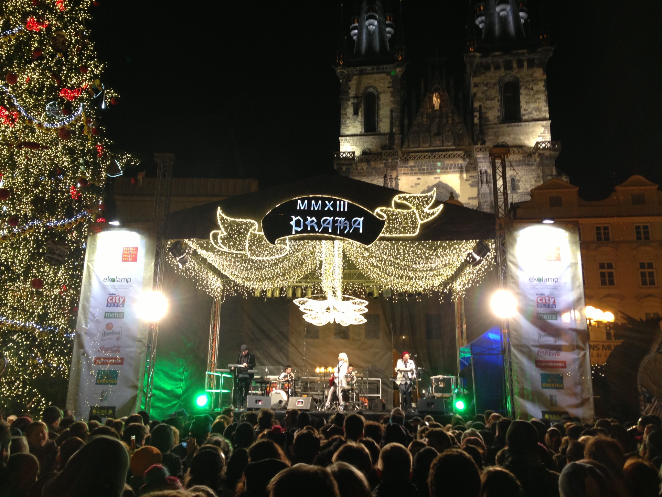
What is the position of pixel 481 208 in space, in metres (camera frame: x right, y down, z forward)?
(9.35, -2.46, 32.66)

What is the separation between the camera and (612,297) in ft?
101

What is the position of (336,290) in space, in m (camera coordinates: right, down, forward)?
(0.20, 1.41, 17.75)

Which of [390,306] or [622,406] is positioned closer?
[622,406]

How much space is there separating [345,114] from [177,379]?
26493 millimetres

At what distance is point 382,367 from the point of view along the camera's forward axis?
67.5 ft

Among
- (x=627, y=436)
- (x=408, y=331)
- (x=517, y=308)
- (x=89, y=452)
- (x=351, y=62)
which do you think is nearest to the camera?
(x=89, y=452)

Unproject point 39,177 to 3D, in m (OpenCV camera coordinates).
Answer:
(-6.79, -1.66, 12.23)

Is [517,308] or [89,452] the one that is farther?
[517,308]

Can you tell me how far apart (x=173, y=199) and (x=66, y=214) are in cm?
1411

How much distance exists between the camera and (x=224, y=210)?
1137cm

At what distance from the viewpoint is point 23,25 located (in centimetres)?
1168

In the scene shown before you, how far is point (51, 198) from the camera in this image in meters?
12.4

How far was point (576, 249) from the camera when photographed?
10.9 meters

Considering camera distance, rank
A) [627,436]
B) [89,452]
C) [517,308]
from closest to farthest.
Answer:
[89,452] → [627,436] → [517,308]

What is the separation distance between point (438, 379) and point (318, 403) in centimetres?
393

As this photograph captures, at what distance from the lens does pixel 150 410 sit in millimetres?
12781

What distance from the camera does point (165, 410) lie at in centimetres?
1452

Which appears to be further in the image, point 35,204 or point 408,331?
point 408,331

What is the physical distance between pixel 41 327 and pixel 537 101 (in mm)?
33226

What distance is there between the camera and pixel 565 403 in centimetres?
1012

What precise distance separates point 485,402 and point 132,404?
8905 mm

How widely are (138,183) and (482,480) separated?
83.7 ft
